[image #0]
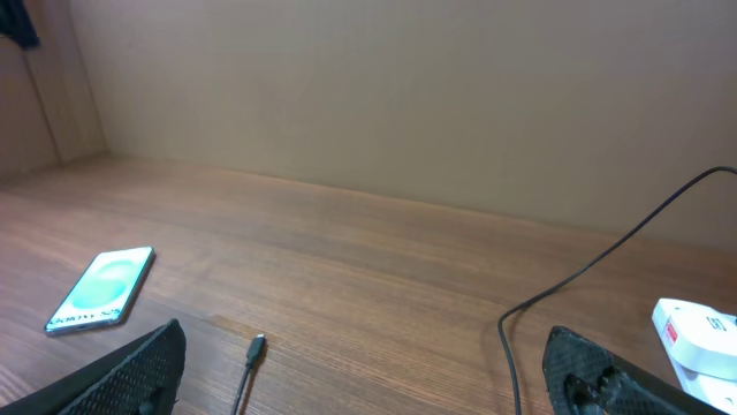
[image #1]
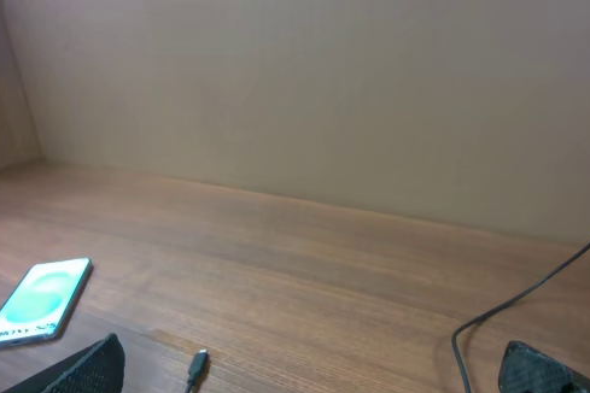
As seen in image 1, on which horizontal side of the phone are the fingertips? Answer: right
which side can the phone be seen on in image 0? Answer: left
